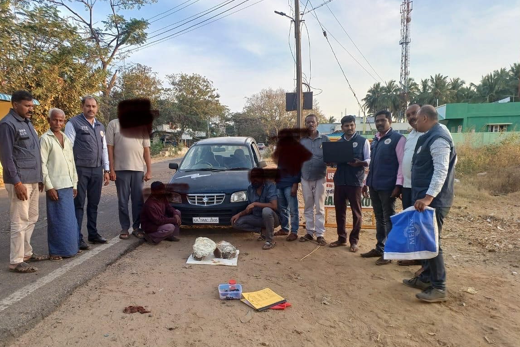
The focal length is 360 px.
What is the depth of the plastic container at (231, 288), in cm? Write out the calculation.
Endpoints: (218, 290), (242, 290)
Real size ~ 24.8 cm
Size in the image = 242 - 218 = 24 px
Depth = focal length * real size / size in the image = 360 * 24.8 / 24 = 372.0 cm
